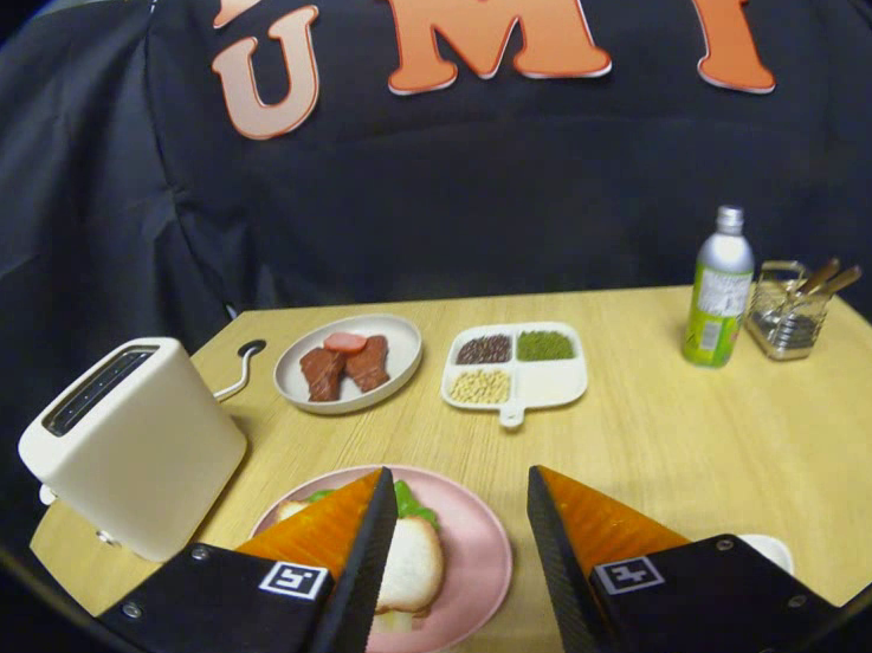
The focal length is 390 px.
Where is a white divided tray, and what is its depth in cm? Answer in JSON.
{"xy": [547, 386], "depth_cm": 40.0}
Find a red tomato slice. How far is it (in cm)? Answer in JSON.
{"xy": [341, 341], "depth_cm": 51.3}
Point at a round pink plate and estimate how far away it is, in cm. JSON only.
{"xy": [473, 536], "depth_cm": 23.8}
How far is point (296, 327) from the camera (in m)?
0.661
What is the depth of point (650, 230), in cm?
58.8
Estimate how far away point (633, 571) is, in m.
0.062
